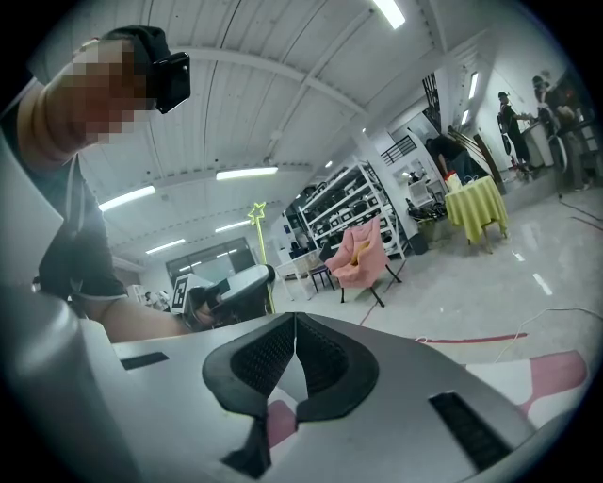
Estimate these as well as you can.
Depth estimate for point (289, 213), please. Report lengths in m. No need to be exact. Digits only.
5.4
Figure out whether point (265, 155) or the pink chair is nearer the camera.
pink chair
